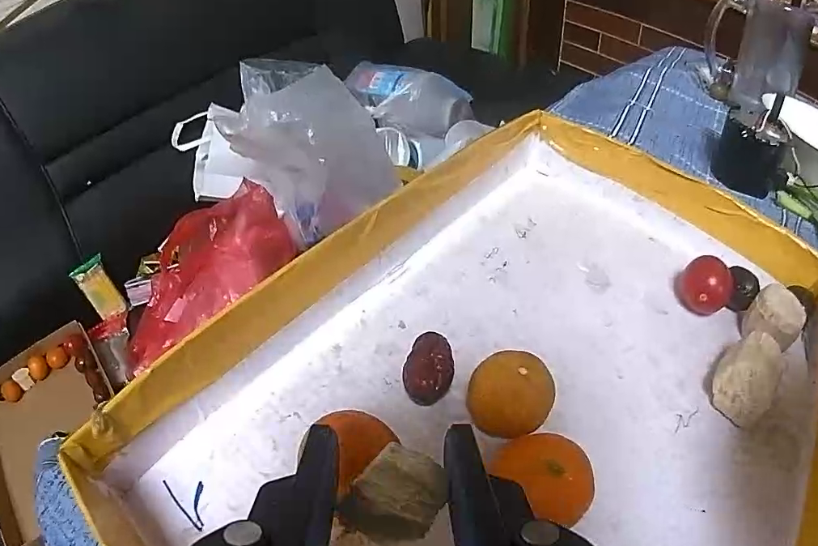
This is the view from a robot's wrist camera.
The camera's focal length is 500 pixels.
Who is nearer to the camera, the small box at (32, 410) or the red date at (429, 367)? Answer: The red date.
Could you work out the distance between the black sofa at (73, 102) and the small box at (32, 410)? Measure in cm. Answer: 46.5 cm.
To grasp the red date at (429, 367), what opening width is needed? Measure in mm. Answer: 19 mm.
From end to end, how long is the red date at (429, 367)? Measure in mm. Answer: 29 mm.
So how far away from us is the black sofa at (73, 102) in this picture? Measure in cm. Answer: 61.6 cm.
